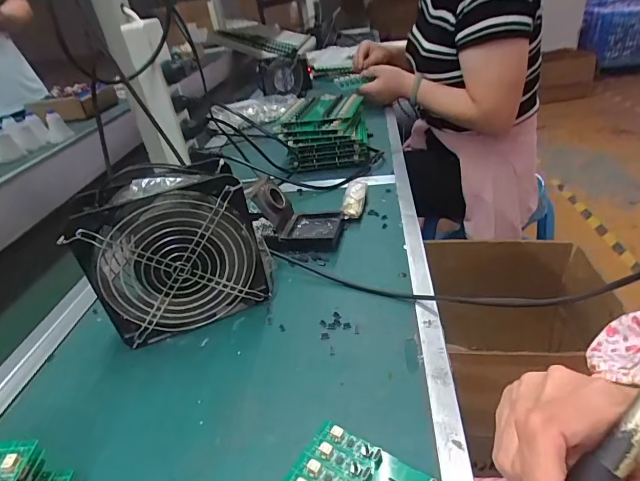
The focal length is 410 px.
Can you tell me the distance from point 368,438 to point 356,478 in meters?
0.03

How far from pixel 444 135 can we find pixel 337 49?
0.75 meters

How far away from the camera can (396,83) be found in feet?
3.10

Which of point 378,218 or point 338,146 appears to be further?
point 338,146

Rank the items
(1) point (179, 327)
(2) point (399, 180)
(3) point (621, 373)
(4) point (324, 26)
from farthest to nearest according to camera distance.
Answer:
(4) point (324, 26) > (2) point (399, 180) > (1) point (179, 327) > (3) point (621, 373)

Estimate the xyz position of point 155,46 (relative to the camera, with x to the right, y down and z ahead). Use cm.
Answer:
(-22.1, -25.9, 54.7)

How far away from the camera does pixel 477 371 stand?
0.70 metres

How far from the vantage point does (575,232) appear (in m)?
1.75

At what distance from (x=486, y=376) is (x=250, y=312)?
1.581 ft

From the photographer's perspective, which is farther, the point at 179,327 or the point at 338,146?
the point at 338,146

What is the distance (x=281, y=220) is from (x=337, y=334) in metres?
0.18

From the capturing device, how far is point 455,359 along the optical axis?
2.302ft

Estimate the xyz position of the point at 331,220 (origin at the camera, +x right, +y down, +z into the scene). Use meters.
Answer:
(0.015, -0.027, 0.539)

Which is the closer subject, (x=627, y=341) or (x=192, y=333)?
(x=627, y=341)

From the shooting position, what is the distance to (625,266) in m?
1.59

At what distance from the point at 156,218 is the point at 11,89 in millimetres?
1363

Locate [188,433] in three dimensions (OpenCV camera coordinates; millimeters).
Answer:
(-103, 151, 319)

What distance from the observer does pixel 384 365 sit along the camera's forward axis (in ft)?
1.15

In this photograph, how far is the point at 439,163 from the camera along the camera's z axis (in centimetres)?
105.7

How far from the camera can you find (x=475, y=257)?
101.1 cm

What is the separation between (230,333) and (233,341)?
0.51 inches

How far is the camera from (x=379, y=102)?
0.99 m

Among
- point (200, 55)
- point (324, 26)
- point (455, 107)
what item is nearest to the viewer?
point (455, 107)
